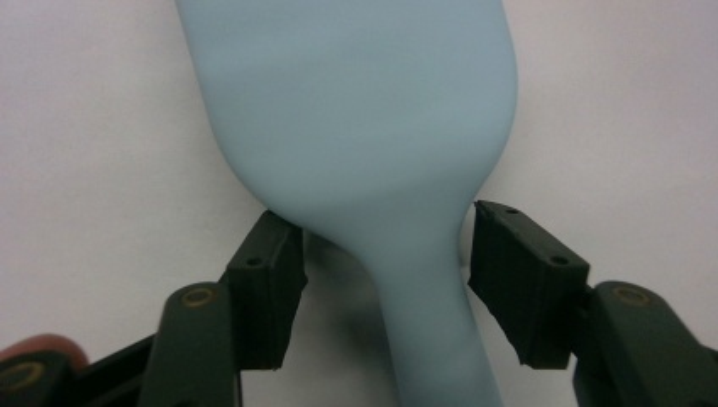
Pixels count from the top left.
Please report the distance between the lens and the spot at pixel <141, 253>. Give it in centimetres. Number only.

12.1

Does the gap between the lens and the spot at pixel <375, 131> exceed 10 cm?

No

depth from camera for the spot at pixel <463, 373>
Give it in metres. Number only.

0.083

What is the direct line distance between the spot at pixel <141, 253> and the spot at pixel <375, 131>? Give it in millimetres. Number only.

92

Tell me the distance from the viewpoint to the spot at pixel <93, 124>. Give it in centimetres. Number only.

12.3

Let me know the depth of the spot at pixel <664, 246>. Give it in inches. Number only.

4.9

